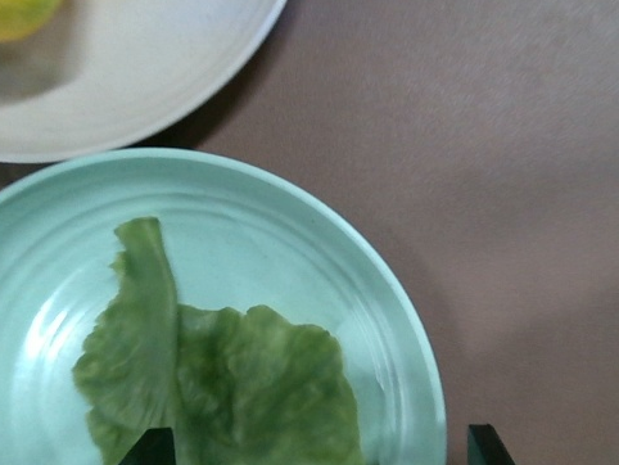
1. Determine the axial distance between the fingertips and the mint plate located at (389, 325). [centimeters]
2.6 centimeters
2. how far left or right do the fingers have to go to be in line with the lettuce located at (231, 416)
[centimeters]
3.6 centimeters left
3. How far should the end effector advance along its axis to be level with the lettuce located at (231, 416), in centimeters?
2.7 centimeters
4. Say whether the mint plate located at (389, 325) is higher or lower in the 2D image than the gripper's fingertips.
higher
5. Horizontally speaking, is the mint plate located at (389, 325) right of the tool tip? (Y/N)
Y
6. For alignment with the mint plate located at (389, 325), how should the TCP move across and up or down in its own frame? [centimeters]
2.4 centimeters right / 2.9 centimeters up
